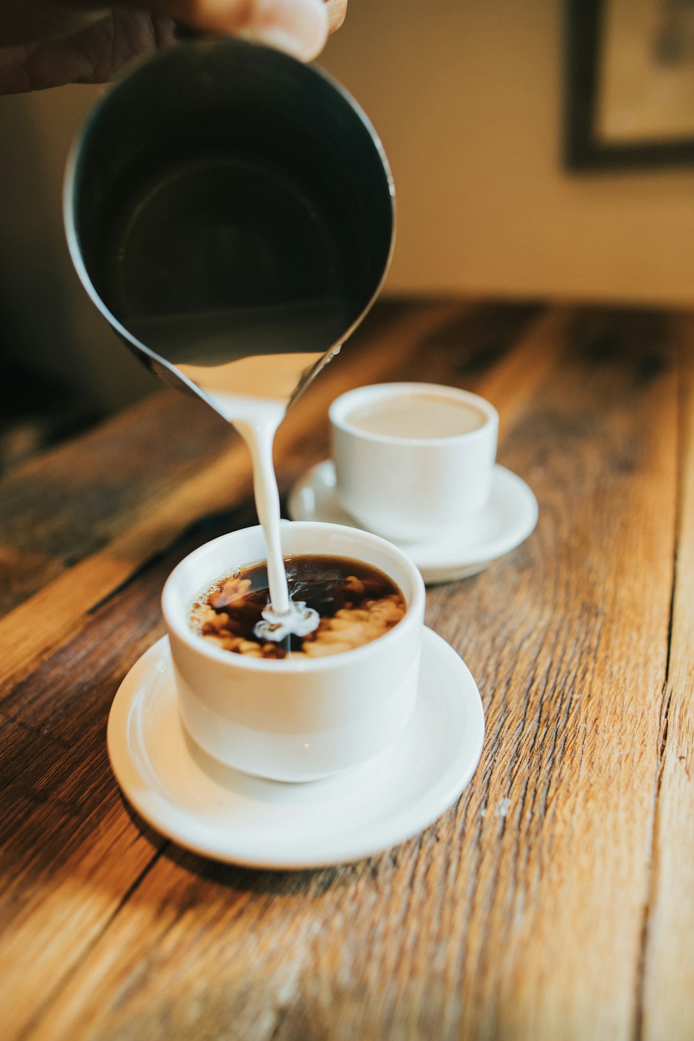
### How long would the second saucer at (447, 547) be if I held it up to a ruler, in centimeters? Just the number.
13.8

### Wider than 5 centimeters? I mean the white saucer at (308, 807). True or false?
true

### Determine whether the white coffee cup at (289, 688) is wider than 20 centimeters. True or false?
false

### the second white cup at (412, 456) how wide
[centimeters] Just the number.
8.7

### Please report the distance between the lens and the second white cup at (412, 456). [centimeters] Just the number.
51.6

